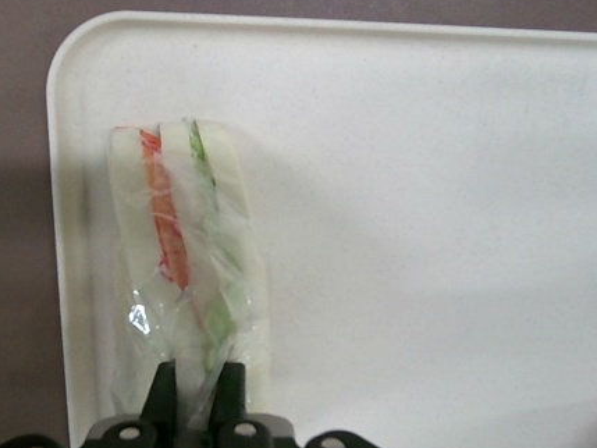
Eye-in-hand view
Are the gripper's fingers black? Yes, they are black.
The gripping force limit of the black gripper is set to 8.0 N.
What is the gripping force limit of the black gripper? 8.0 N
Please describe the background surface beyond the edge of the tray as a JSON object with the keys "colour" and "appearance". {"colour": "greyish brown", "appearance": "plain"}
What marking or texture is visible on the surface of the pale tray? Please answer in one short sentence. The tray's surface is finely speckled with small, faint dots.
Quick one: depth of the sandwich @ (184, 258)? [metres] Return JSON. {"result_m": 0.179}
